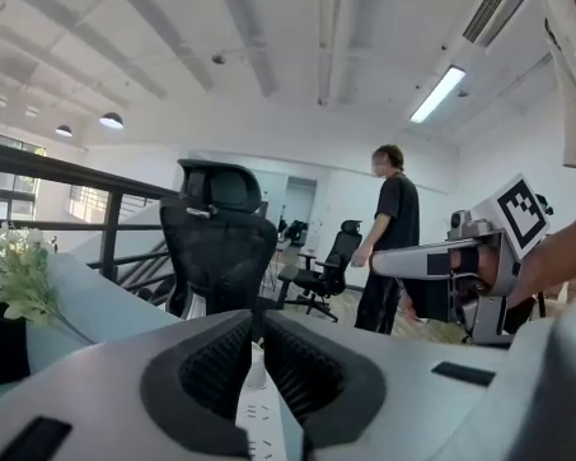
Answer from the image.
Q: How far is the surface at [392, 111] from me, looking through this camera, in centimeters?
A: I'd estimate 322 centimeters.
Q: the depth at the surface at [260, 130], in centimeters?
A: Roughly 364 centimeters from the viewpoint.
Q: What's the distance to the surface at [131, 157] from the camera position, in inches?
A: Close to 152 inches.
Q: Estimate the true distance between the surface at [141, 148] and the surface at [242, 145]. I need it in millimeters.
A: I'd say 2860 millimeters.
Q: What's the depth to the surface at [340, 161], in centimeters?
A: Close to 351 centimeters.
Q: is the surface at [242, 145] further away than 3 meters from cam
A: Yes.
